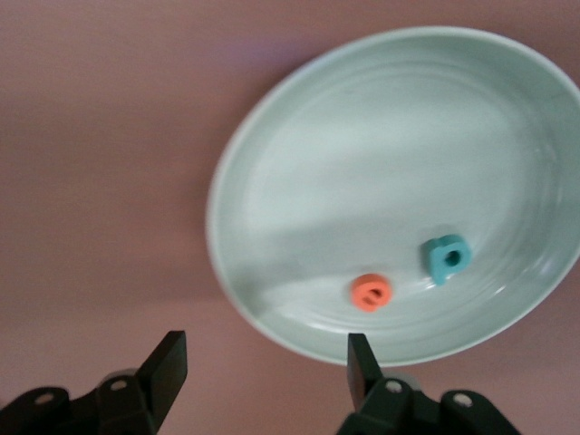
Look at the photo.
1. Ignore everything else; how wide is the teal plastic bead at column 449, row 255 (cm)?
2.6 cm
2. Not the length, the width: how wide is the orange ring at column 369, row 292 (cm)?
2.5 cm
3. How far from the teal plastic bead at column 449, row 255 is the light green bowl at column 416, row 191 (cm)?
4.8 cm
